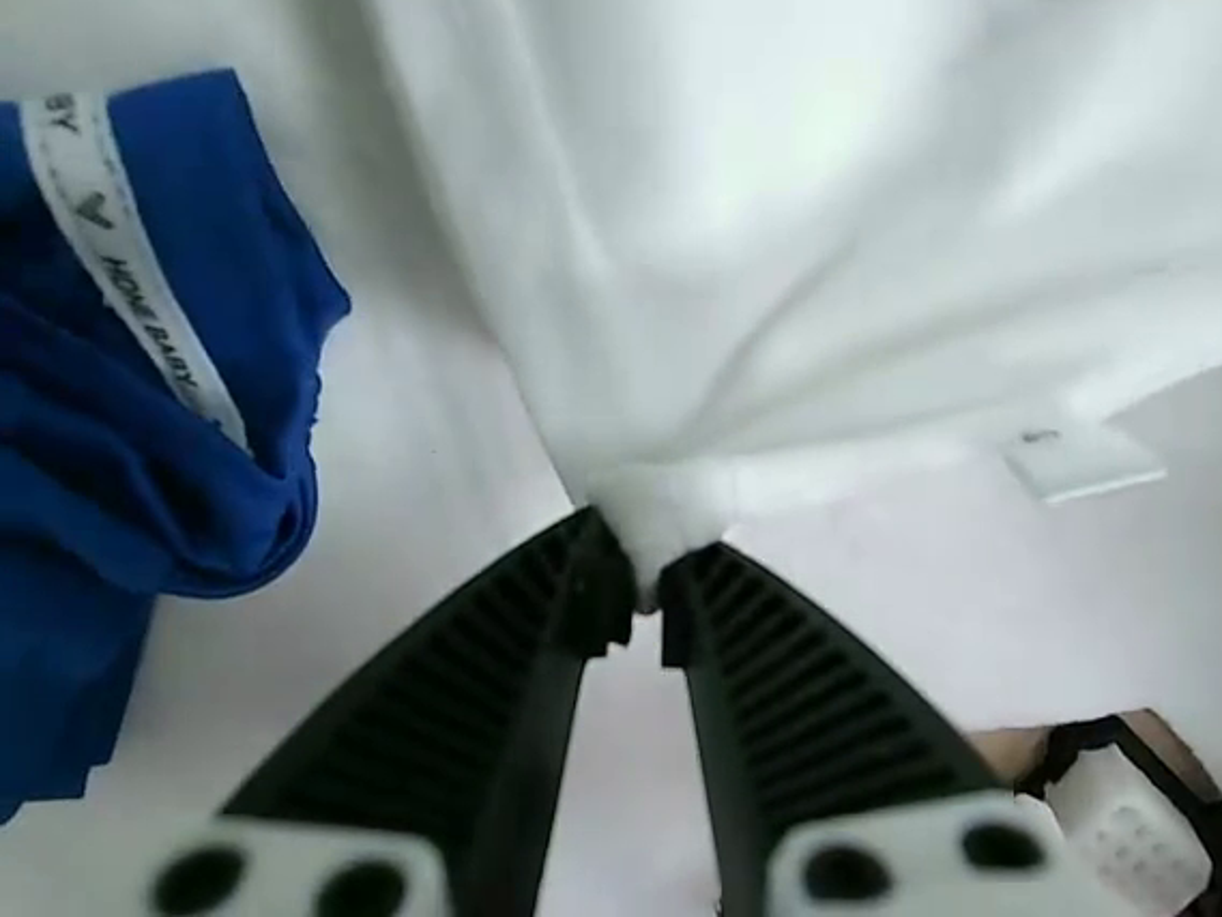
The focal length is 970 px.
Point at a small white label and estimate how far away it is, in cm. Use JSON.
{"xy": [1085, 462], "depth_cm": 20.3}
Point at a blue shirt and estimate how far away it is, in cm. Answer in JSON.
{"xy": [129, 445], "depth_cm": 15.5}
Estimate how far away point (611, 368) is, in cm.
16.8
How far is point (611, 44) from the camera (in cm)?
14.7
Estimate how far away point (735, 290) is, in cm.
16.8
